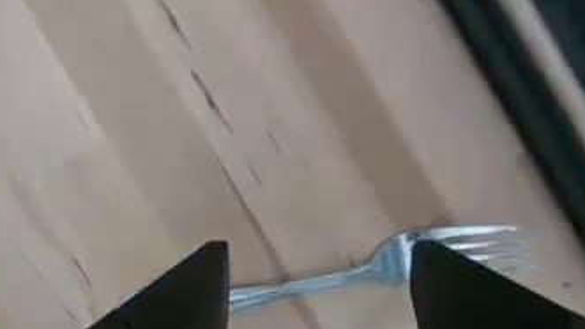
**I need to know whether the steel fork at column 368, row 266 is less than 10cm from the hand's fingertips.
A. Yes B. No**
B

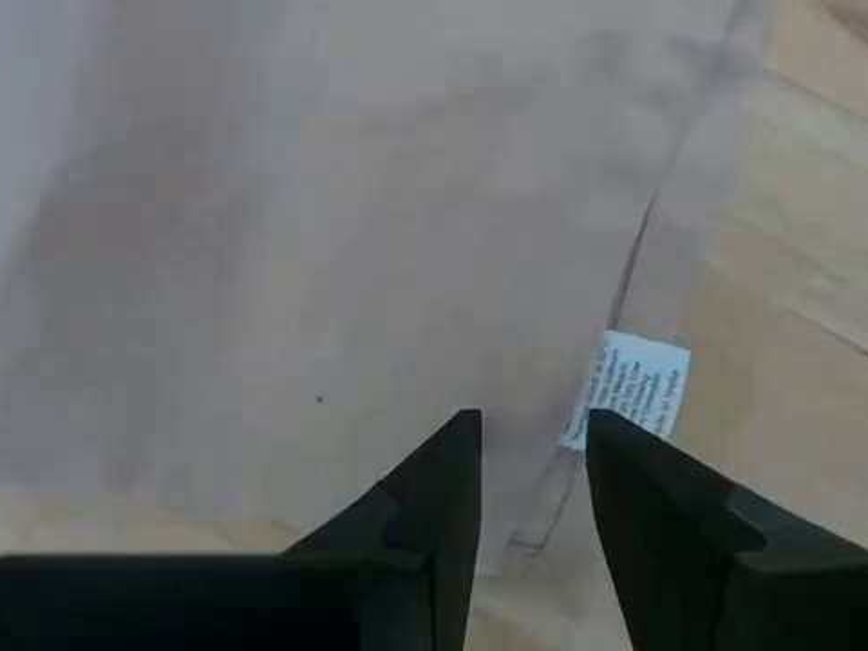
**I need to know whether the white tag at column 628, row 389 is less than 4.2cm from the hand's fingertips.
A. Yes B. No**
A

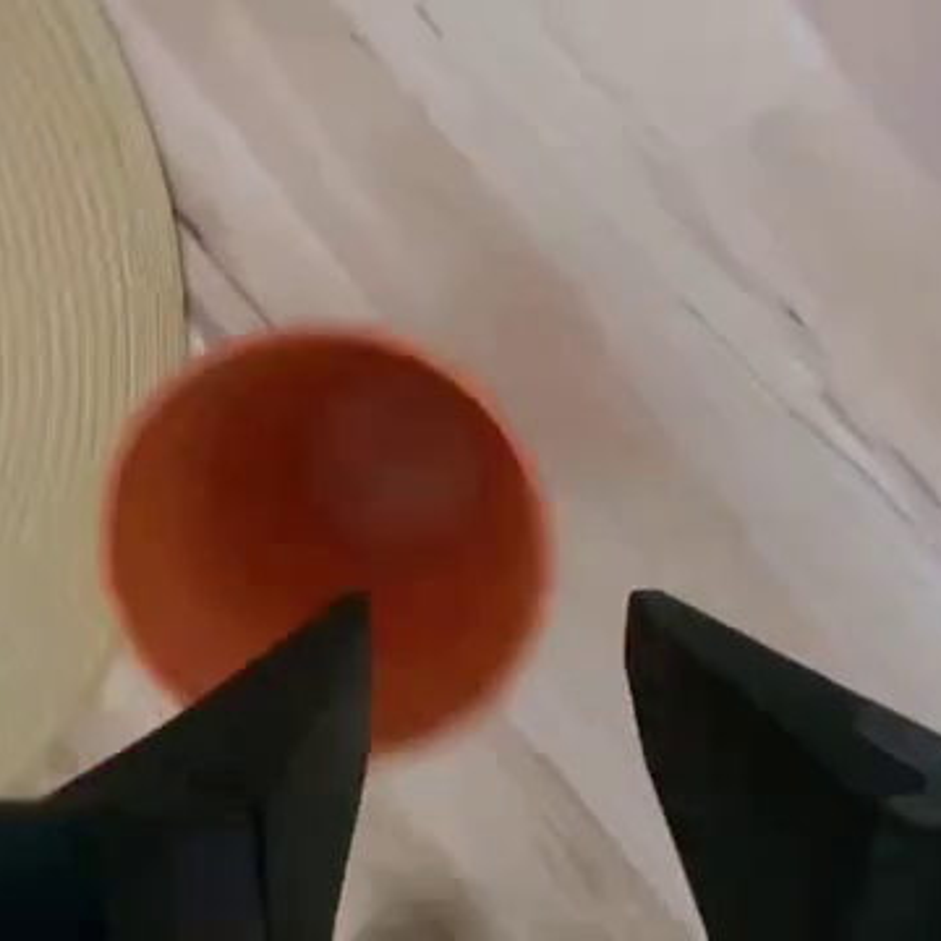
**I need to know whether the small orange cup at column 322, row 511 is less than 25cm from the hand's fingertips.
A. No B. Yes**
B

